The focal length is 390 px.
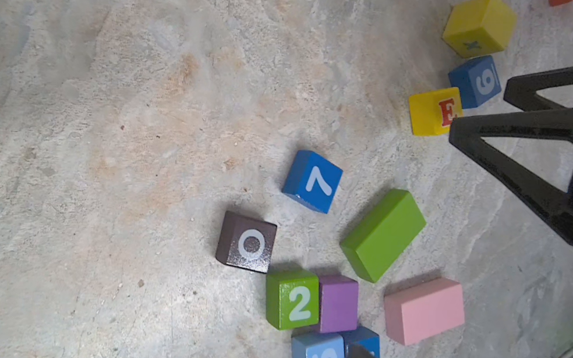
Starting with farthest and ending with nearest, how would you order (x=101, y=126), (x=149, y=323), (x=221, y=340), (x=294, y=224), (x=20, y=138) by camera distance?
(x=294, y=224), (x=221, y=340), (x=149, y=323), (x=101, y=126), (x=20, y=138)

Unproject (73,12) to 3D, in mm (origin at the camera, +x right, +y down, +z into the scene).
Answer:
(-112, -83, 182)

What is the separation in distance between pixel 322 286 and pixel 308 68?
133mm

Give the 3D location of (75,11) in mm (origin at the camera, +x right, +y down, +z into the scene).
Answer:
(-111, -84, 182)

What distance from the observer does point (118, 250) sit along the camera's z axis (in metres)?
0.208

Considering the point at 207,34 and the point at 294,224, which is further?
the point at 294,224

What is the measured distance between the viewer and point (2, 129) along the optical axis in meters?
0.167

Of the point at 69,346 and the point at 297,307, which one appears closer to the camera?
the point at 69,346

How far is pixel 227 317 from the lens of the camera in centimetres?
25.3

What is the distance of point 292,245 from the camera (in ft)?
0.907

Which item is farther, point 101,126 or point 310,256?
point 310,256

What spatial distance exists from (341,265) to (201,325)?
0.108 m

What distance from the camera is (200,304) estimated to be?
241mm

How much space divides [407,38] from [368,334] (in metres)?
0.200

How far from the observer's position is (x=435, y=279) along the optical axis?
350mm

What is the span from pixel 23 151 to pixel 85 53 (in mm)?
59

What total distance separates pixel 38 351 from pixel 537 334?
1.370ft

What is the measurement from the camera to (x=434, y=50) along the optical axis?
0.340 meters

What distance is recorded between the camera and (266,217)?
0.263 metres

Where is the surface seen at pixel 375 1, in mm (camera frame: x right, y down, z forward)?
(61, -121, 303)

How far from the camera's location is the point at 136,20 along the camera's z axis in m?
0.202

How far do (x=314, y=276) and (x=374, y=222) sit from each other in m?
0.059

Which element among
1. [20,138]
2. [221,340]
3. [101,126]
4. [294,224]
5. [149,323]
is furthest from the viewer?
[294,224]
